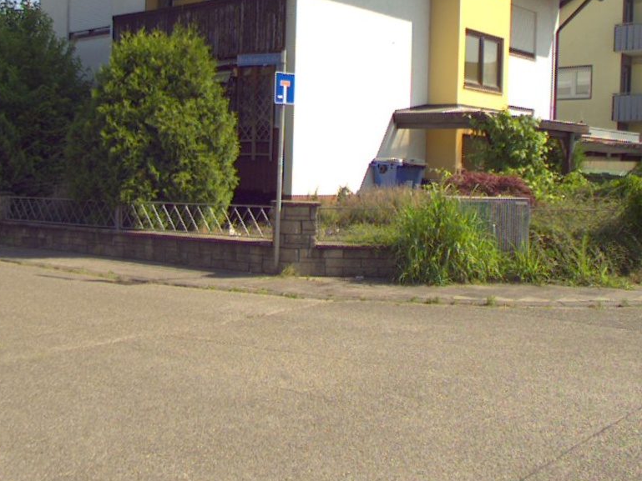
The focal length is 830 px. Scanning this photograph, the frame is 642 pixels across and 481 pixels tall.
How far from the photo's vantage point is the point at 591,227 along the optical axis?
1266 cm

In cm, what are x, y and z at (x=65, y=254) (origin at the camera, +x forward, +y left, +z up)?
(1396, 442, -26)

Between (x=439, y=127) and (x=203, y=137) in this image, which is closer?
(x=203, y=137)

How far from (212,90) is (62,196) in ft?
11.2

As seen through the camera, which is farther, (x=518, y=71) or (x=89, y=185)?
(x=518, y=71)

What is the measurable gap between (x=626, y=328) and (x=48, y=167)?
43.1ft

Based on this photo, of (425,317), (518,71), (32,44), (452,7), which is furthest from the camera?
(518,71)

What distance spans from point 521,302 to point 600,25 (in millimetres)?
30329

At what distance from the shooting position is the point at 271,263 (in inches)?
475

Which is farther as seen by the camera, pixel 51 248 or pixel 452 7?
pixel 452 7

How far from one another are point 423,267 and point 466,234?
2.27 ft

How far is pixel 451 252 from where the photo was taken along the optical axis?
37.6ft

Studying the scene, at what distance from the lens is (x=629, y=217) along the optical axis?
12.6 metres

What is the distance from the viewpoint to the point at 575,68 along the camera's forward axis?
3821 centimetres

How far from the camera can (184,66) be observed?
575 inches

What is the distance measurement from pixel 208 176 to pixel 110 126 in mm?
1923

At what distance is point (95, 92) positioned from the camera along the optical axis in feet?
47.0

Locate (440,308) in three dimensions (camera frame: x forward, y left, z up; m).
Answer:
(9.55, -1.27, -0.71)

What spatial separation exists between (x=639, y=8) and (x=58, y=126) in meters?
28.1

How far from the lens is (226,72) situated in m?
17.3

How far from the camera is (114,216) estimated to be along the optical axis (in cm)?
1433

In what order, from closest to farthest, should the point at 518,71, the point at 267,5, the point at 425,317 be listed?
the point at 425,317
the point at 267,5
the point at 518,71

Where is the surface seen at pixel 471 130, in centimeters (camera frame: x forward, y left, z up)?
(2105, -357, 260)
